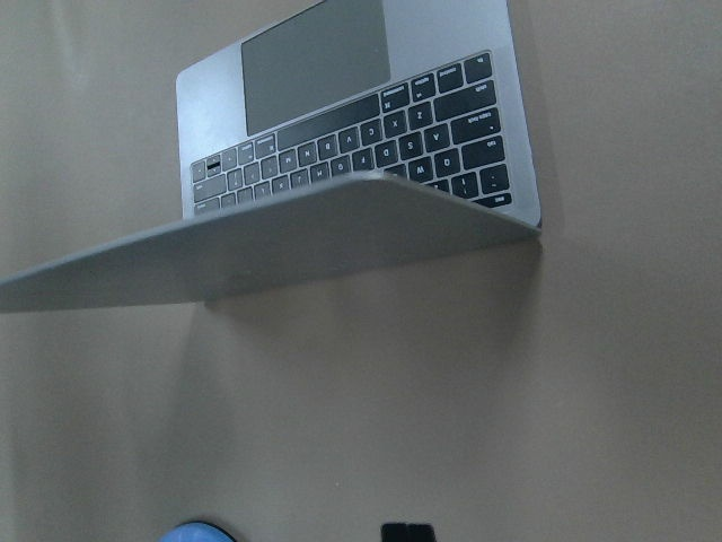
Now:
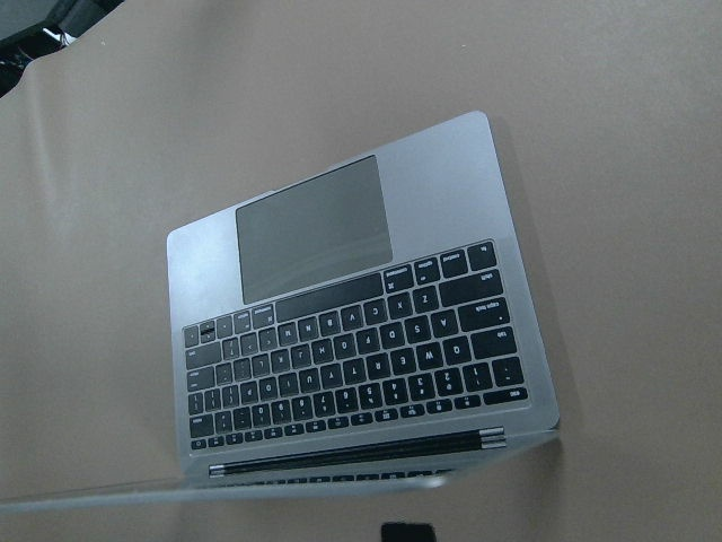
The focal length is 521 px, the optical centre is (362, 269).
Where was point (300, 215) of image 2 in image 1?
[303, 43]
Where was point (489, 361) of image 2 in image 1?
[477, 171]
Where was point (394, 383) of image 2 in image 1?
hidden
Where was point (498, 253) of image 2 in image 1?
[494, 64]
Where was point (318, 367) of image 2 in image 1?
hidden
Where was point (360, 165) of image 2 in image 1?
out of view
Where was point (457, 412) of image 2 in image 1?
hidden
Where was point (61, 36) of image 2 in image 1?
out of view
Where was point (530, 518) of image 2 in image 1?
[506, 317]
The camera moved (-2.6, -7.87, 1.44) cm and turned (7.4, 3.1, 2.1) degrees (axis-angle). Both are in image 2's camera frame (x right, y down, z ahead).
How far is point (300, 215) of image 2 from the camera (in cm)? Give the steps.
Match in image 1: (303, 43)
Lens distortion: small
Corrected for the turn = (303, 43) rotated by (-7.4, -3.1, -2.1) degrees = (271, 120)
Disparity in y = 120 − 215 = -95 px
Pixels from centre = 120 − 269 = -149 px
Depth = (focal length × move down − pixels from centre × move ahead) / disparity = (521 × (-7.87) − (-149) × 1.44) / (-95) = (-4100.27 − (-214.56)) / (-95) = -3885.71 / (-95) = 40.9 cm
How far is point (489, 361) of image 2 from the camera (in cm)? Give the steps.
Match in image 1: (477, 171)
Lens distortion: small
Corrected for the turn = (477, 171) rotated by (-7.4, -3.1, -2.1) degrees = (444, 237)
Disparity in y = 237 − 361 = -124 px
Pixels from centre = 237 − 269 = -32 px
Depth = (focal length × move down − pixels from centre × move ahead) / disparity = (521 × (-7.87) − (-32) × 1.44) / (-124) = (-4100.27 − (-46.08)) / (-124) = -4054.19 / (-124) = 32.7 cm
